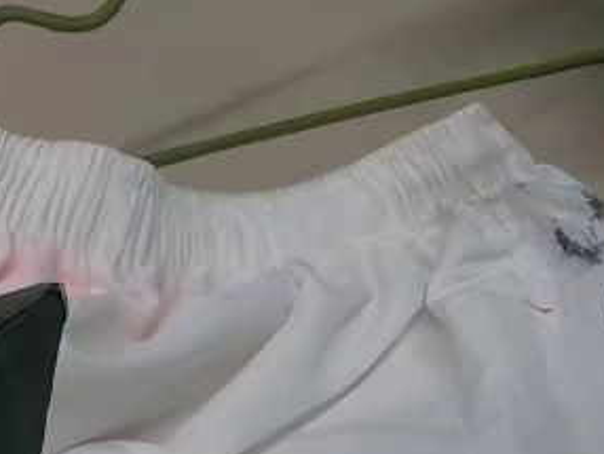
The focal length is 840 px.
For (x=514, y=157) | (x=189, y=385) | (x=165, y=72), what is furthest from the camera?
(x=165, y=72)

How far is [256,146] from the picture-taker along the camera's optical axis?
0.296 m

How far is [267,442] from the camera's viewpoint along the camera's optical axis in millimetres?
195

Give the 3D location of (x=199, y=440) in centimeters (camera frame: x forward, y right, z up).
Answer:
(19.4, -2.4, -5.0)

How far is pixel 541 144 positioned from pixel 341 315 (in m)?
0.122

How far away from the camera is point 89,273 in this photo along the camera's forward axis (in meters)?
0.207

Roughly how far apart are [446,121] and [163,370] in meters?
0.119

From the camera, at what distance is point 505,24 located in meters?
0.375

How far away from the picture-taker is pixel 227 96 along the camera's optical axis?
31.9 cm

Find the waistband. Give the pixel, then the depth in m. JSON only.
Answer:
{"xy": [155, 193], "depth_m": 0.224}

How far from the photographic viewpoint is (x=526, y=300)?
229 millimetres

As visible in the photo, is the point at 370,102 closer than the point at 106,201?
No

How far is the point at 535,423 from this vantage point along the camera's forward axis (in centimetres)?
20.6

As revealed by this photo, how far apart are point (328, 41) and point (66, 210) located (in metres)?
0.178

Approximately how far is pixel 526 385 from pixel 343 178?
0.275 feet

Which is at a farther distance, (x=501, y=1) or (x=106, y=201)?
(x=501, y=1)

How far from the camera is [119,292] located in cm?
20.6

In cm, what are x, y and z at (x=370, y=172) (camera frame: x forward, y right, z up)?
(25.9, 2.1, 1.7)
